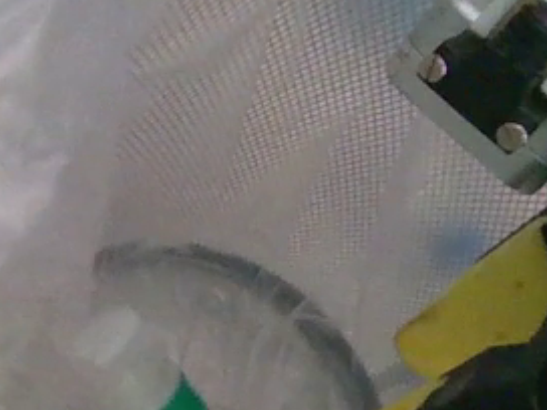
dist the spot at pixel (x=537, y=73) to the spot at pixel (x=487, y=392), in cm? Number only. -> 5.8
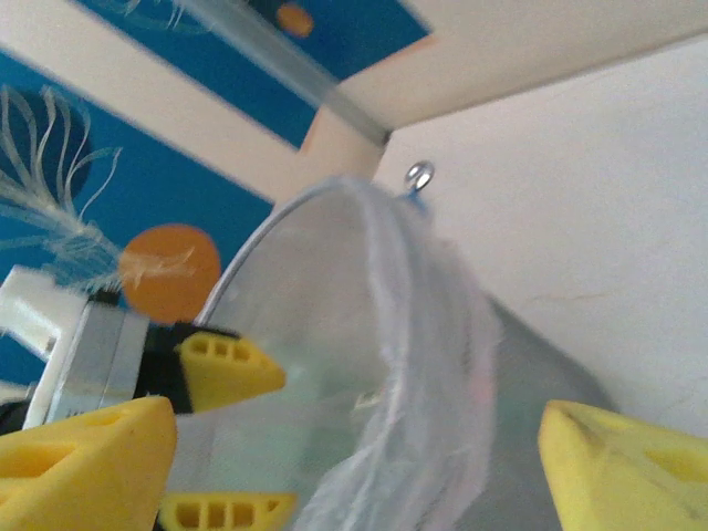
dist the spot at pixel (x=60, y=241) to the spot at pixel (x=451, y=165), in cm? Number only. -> 58.1
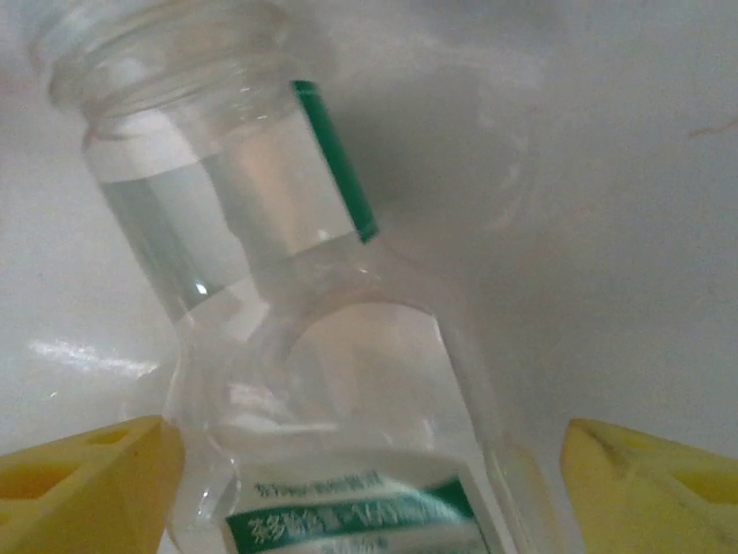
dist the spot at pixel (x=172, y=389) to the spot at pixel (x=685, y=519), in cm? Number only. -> 11.4
